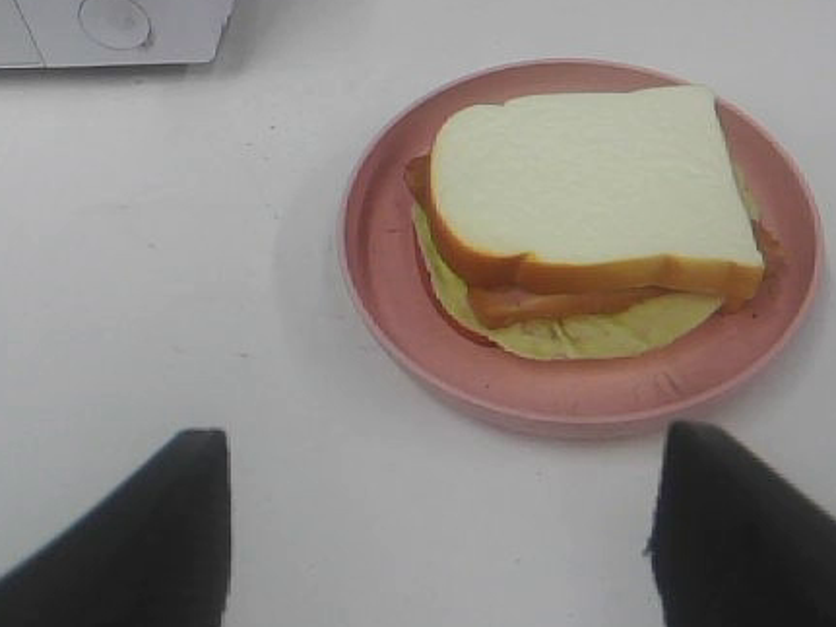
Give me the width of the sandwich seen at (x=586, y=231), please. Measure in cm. 13.7 cm
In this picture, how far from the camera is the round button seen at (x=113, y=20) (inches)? 19.7 in
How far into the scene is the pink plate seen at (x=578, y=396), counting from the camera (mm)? 396 mm
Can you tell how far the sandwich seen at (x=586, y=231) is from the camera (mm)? 393 mm
